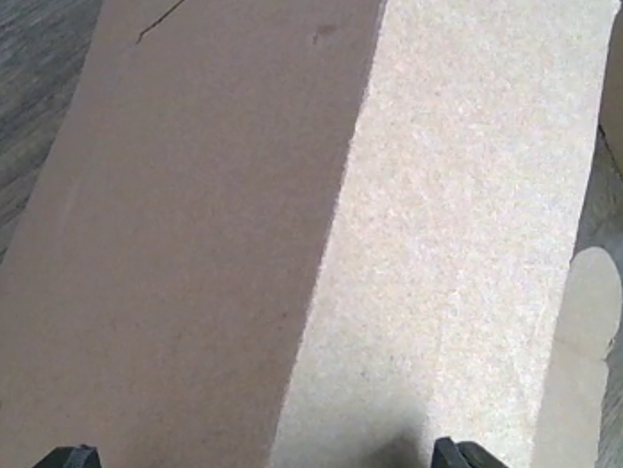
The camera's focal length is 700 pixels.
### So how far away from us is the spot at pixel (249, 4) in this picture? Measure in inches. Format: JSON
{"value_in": 5.3}

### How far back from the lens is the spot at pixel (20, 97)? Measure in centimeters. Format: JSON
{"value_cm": 24.5}

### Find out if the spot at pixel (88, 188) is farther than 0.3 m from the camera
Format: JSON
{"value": false}

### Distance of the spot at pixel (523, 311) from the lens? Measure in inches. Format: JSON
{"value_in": 4.5}

